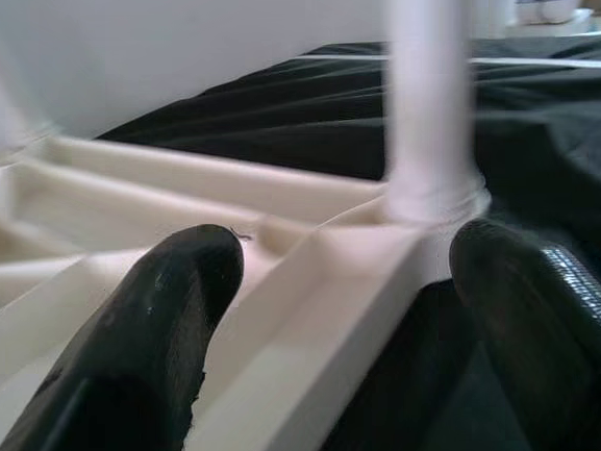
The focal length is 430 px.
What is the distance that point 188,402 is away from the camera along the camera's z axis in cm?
7.7

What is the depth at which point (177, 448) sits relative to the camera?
7.1 centimetres

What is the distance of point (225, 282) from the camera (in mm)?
90

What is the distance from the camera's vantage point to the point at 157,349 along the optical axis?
0.061 m

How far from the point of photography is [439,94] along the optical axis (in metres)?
0.178

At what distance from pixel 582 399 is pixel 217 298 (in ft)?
0.211

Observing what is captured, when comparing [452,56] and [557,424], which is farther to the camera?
[452,56]

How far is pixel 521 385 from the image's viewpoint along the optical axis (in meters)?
0.072

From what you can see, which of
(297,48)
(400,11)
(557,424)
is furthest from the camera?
(297,48)

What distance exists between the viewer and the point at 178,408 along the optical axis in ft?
0.228

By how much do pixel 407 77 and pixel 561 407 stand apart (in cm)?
14.5

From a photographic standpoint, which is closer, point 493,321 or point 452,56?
point 493,321

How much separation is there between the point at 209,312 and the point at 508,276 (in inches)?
2.19

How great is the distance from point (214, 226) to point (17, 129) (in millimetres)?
488

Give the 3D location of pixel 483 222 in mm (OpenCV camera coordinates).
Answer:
(42, -1, 95)

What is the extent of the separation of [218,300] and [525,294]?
58 millimetres

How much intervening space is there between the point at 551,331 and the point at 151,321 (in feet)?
0.201

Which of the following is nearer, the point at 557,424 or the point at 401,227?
the point at 557,424

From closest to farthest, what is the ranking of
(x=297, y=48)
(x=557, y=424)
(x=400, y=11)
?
(x=557, y=424) < (x=400, y=11) < (x=297, y=48)

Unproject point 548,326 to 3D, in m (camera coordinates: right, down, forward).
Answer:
(0.039, 0.016, 0.066)

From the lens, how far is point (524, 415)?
0.071 metres

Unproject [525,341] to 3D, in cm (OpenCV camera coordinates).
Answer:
(3.8, 2.0, 7.1)

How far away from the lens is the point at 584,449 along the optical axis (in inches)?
2.39
